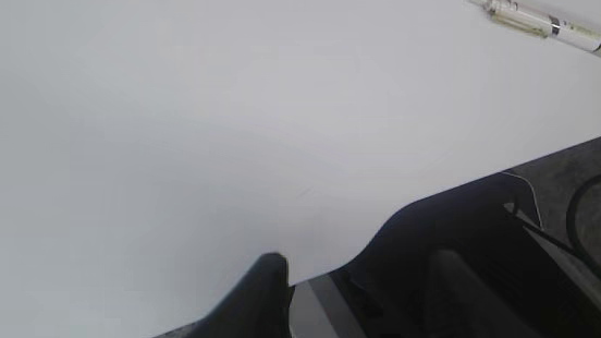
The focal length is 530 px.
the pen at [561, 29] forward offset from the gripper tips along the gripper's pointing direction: 25.7 cm
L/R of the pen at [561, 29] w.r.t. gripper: right
